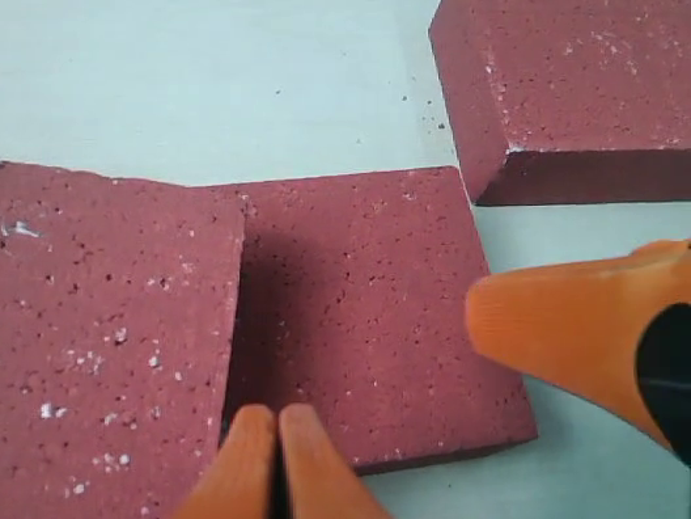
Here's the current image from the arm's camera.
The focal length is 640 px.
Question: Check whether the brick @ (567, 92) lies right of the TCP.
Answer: Yes.

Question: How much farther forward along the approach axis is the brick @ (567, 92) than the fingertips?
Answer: 22.1cm.

